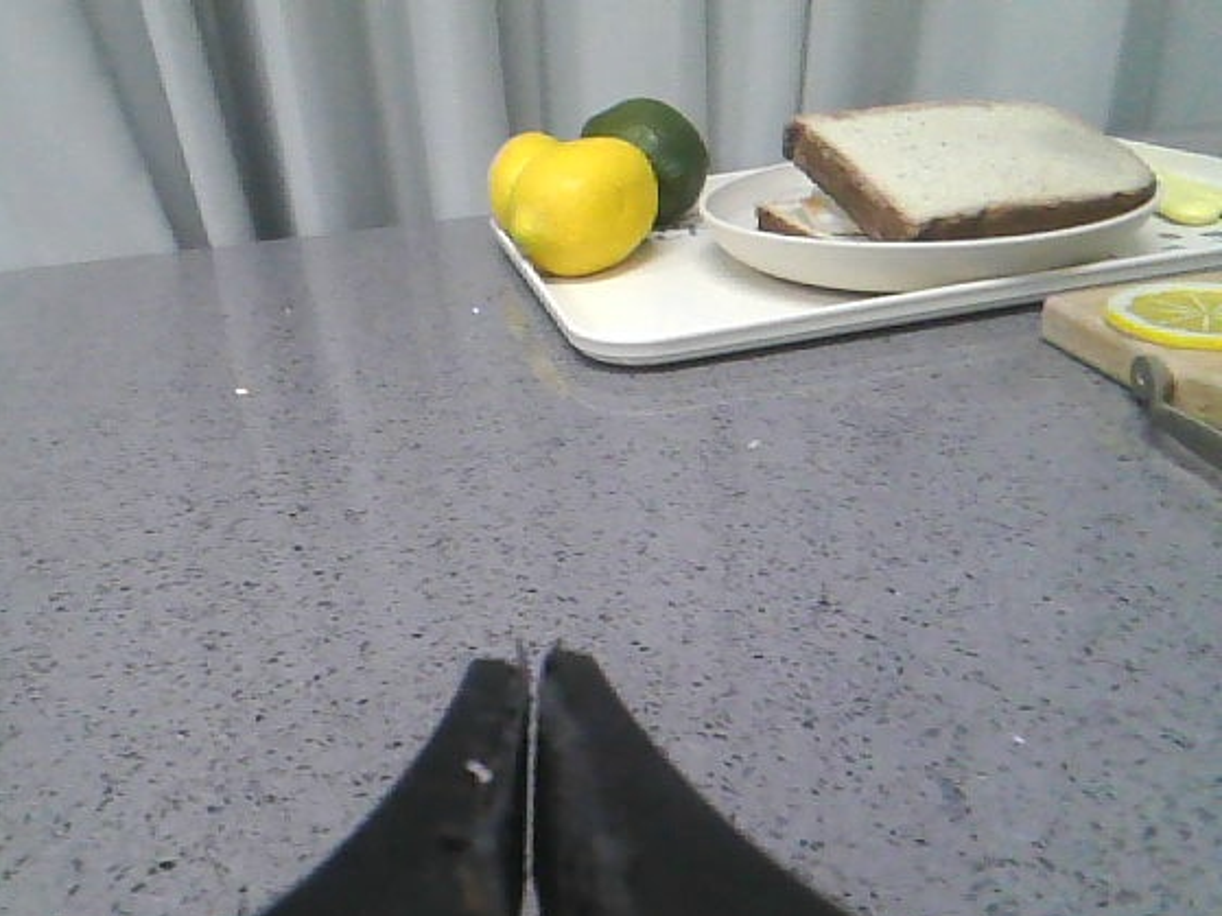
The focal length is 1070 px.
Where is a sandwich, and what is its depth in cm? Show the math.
Position in the image: (919, 169)
Edges: (803, 170), (1150, 170)
Apparent size = 1150 - 803 = 347 px
Actual size ≈ 14.7 cm
Distance from the camera = focal length * actual size / apparent size = 1070 * 14.7 / 347 = 45.3 cm
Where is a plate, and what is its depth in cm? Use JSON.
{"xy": [825, 263], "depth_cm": 45.0}
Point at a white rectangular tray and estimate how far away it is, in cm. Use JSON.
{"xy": [680, 304], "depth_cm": 48.8}
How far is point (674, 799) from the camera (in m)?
0.09
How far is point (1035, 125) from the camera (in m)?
0.50
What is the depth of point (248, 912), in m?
0.19
